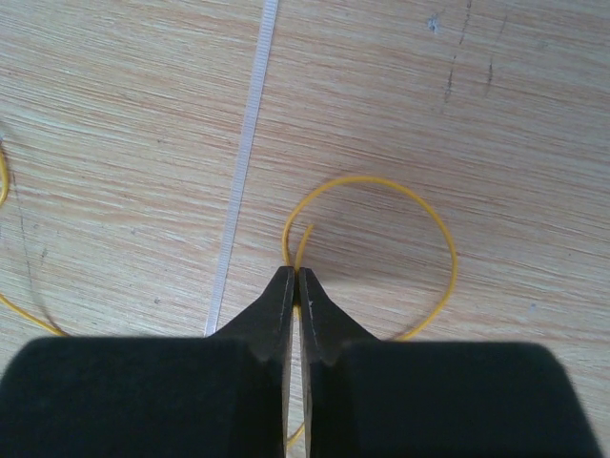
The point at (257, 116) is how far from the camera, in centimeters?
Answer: 13.8 cm
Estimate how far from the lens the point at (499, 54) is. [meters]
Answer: 0.124 m
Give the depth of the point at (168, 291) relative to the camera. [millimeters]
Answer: 164 mm
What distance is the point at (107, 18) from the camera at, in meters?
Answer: 0.133 m
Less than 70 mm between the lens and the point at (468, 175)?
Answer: no
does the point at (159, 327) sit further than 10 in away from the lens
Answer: no
